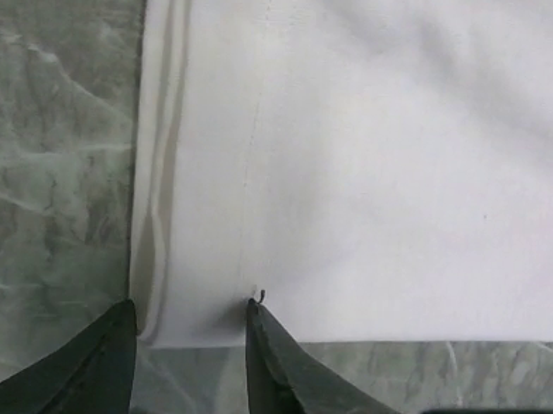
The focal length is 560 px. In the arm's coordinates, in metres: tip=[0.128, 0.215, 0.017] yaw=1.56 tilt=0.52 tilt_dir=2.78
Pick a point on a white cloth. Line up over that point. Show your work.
White cloth: at (392, 130)
Spot straight below the gripper: (184, 302)
Error right in the picture ≈ 0.057 m
Error up in the picture ≈ 0.047 m
Picture right, in the arm's axes = (cos(yaw), sin(yaw)) = (cos(1.56), sin(1.56)) = (0.011, 1.000)
Picture up, in the arm's axes = (-sin(yaw), cos(yaw)) = (-1.000, 0.011)
Move = error right × picture right + error up × picture up = 0.057 × (0.011, 1.000) + 0.047 × (-1.000, 0.011) = (-0.046, 0.058) m
New position = tip + move = (0.128, 0.215) + (-0.046, 0.058) = (0.082, 0.273) m
Length of the move = √((-0.046)² + 0.058²) = 0.074 m
Lined up before moving (within 0.02 m)? 0.074 ≥ 0.02, so no
